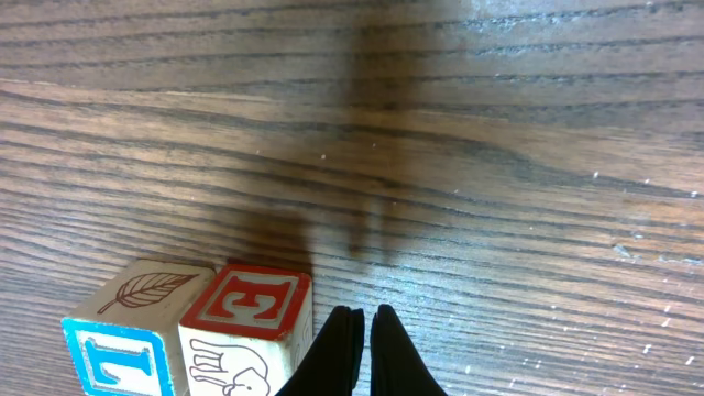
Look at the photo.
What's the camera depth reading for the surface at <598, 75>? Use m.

About 0.083 metres.

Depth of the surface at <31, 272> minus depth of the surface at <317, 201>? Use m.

About 0.027 metres.

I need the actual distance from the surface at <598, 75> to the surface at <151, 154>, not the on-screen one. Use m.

About 0.121 metres.

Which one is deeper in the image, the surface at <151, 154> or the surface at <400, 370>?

The surface at <151, 154>.

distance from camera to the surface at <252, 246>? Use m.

About 0.114 metres.

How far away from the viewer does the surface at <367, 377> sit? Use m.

About 0.129 metres.

